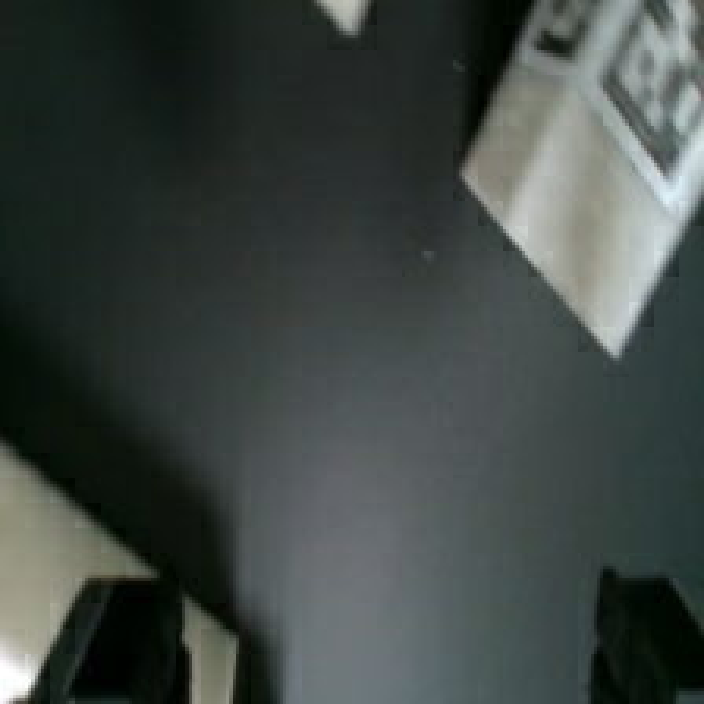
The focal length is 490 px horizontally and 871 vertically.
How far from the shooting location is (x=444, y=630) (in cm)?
15.2

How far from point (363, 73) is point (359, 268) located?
0.027m

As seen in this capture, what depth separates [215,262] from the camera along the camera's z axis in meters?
0.121

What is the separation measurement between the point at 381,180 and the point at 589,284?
1.92 inches

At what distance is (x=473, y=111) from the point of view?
4.70 inches

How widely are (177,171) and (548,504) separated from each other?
11.3 cm

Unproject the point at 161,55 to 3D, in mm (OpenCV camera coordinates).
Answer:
(-44, -37, 111)

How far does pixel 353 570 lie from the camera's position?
0.145m

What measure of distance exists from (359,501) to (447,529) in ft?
0.087

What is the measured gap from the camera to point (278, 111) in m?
0.116

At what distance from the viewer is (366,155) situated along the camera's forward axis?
0.120m

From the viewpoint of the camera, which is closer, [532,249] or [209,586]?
[532,249]

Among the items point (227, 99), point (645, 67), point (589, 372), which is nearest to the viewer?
point (645, 67)

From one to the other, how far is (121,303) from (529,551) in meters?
0.119

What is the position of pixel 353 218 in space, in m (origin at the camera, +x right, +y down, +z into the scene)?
(-0.001, -0.018, 0.123)

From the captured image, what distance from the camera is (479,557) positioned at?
14.7 centimetres

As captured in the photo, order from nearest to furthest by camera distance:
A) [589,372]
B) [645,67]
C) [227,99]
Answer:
[645,67]
[227,99]
[589,372]

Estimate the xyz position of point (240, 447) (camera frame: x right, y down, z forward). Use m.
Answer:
(-0.031, 0.015, 0.133)

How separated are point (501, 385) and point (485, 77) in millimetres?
46

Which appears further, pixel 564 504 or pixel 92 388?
pixel 564 504

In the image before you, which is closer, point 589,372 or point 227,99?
point 227,99

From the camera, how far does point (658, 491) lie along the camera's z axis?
0.146 metres

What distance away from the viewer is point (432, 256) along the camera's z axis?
12.6 cm
